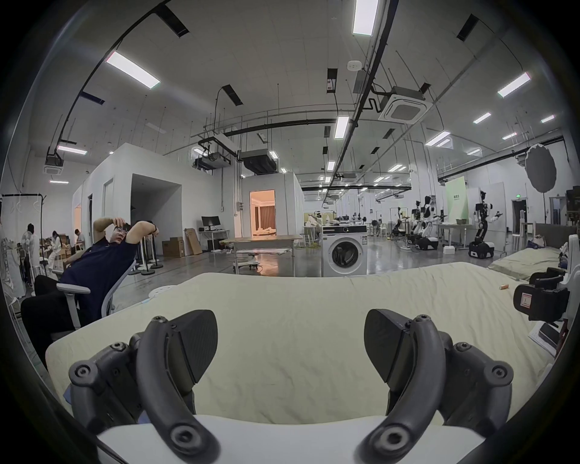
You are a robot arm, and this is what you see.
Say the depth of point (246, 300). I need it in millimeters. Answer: Its depth is about 694 mm.
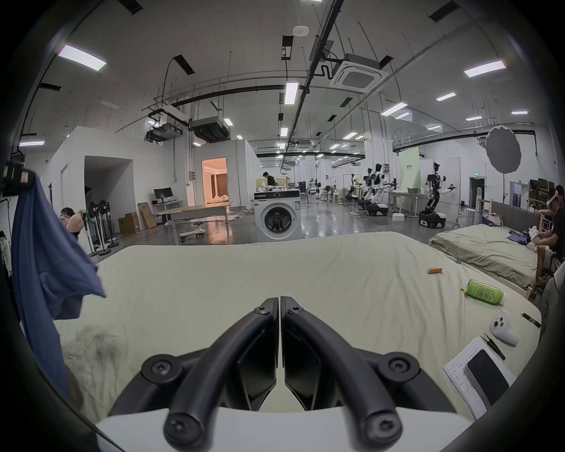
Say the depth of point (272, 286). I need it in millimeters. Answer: Its depth is about 523 mm.
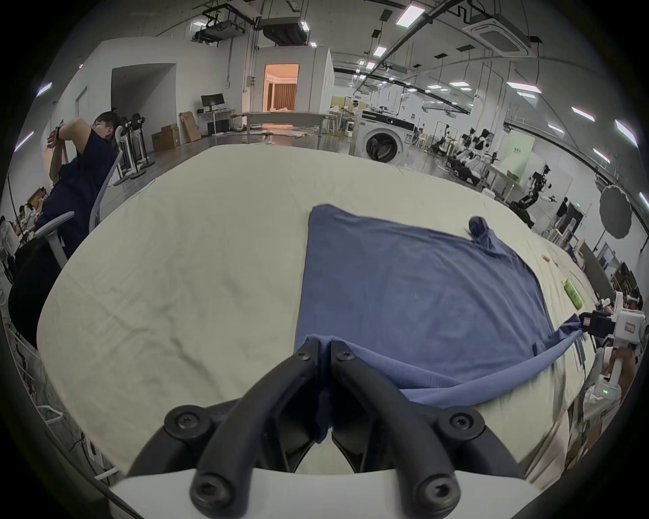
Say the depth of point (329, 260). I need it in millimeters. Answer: Its depth is about 305 mm.
